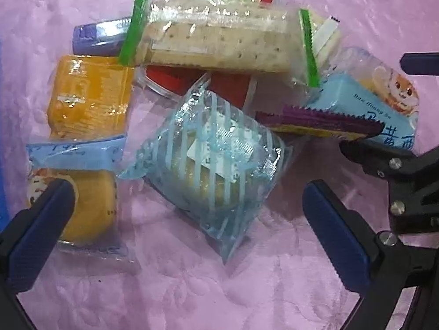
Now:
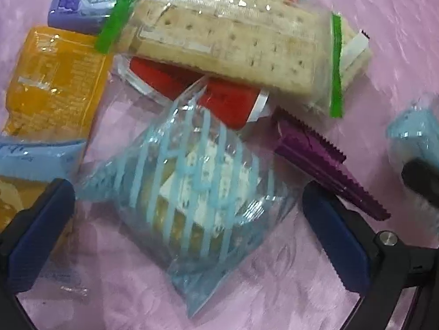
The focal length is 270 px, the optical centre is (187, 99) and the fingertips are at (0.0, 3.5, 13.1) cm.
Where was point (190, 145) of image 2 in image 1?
[204, 118]
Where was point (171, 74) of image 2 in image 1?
[179, 76]
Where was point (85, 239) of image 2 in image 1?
[129, 214]
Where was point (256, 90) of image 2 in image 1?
[248, 75]
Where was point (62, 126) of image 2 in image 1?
[99, 129]
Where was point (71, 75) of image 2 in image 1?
[101, 89]
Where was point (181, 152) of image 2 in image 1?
[198, 124]
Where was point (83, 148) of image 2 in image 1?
[123, 141]
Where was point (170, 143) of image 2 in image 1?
[190, 119]
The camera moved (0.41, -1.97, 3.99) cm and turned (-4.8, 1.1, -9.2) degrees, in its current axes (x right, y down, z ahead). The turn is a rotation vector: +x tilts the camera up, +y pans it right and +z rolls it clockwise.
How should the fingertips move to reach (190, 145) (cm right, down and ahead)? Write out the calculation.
In image 1: (204, 118)
Lens distortion: small
Corrected for the turn = (204, 118) rotated by (4.8, -1.1, 9.2) degrees = (197, 97)
Shift in y = 97 - 145 = -48 px
Pixels from centre = 97 - 99 = -2 px
Depth = (focal length · move down - pixels from centre · move ahead) / shift = (270 · (-1.97) - (-2) · 3.99) / (-48) = (-531.9 - (-7.98)) / (-48) = -523.92 / (-48) = 10.9 cm
Right of the camera = (x - centre x) · depth / focal length = (190 - 187) · 10.9 / 270 = 0.1 cm
Down from the camera = (y - centre y) · depth / focal length = (145 - 99) · 10.9 / 270 = 1.9 cm
From the fingertips = (right, down, depth) - fingertips = (0.1, 1.9, 10.9) - (0.0, 3.5, 13.1) = (0.1, -1.6, -2.2) cm
Is that point where the fingertips would close? no
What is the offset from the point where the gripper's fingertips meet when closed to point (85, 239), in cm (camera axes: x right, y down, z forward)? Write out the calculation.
In image 1: (129, 214)
Lens distortion: too large to triangulate
Depth by eye ≈ 11.7 cm
Right of the camera ≈ -5.1 cm
Down from the camera ≈ 7.1 cm
From the fingertips = (right, down, depth) - fingertips = (-5.1, 7.1, 11.7) - (0.0, 3.5, 13.1) = (-5.1, 3.6, -1.4) cm
Is that point where the fingertips would close? no
